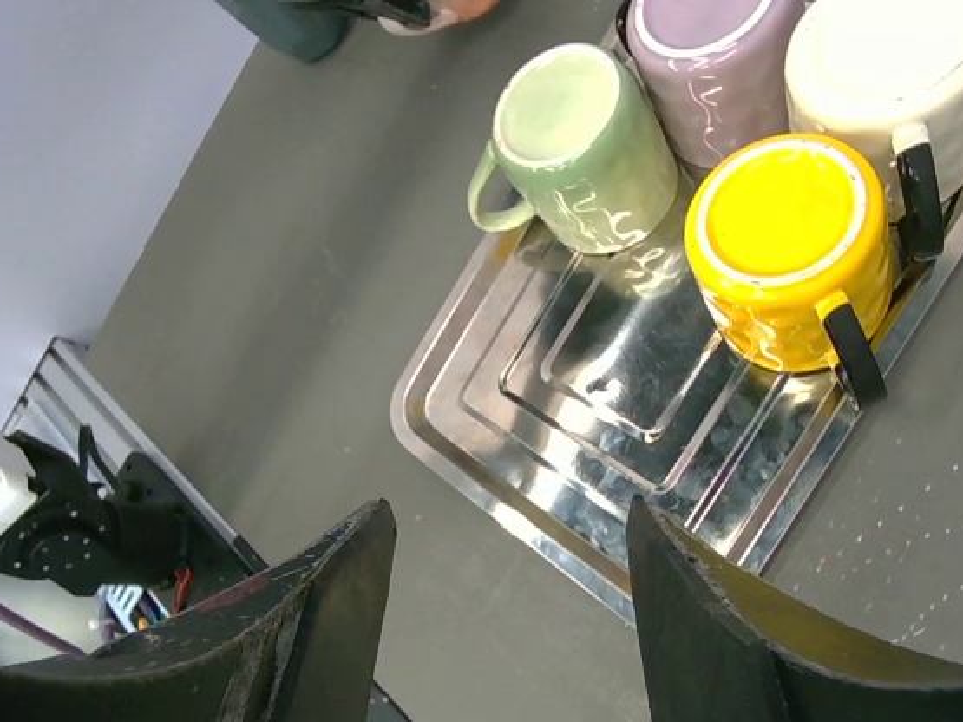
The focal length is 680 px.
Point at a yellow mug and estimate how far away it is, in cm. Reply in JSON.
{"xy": [788, 233], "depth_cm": 28.4}
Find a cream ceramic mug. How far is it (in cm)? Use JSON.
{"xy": [892, 77], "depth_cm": 28.1}
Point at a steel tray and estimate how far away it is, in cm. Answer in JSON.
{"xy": [571, 386], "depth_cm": 41.4}
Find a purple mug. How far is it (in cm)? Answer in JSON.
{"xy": [710, 56], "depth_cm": 31.9}
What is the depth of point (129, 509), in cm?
49.2
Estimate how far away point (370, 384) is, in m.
0.488
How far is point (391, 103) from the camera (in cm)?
54.0
